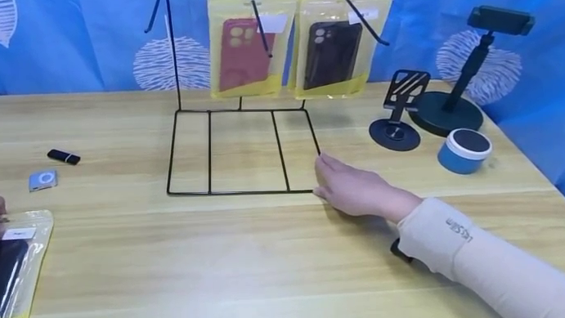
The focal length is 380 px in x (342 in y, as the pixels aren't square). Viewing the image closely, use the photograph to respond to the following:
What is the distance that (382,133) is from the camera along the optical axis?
73.1cm

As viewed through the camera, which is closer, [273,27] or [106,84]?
[273,27]

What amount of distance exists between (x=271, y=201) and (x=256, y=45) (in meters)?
0.26

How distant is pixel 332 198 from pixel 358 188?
4.7 cm

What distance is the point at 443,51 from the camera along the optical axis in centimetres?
82.5

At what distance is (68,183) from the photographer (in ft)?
1.89

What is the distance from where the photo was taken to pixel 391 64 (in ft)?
2.70

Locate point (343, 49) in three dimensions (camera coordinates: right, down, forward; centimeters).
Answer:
(9.1, -18.3, 56.6)

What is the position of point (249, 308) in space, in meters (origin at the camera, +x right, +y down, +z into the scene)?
(-0.042, 0.196, 0.489)

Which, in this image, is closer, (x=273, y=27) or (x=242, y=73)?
(x=273, y=27)

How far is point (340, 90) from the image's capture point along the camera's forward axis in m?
0.64

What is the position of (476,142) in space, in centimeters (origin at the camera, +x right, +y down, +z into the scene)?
(31.0, -3.4, 67.0)

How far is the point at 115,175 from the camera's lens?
23.59 inches

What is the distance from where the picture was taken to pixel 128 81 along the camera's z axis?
726 millimetres

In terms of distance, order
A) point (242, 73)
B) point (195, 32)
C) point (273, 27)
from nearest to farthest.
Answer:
point (273, 27) < point (242, 73) < point (195, 32)

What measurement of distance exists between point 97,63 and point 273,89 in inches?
13.87

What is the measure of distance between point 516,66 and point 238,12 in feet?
1.77

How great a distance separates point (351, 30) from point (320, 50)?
54mm

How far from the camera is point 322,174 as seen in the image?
618 millimetres

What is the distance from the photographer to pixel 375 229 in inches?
23.03

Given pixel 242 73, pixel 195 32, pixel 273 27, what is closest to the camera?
pixel 273 27

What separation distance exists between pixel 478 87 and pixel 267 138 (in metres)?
0.47
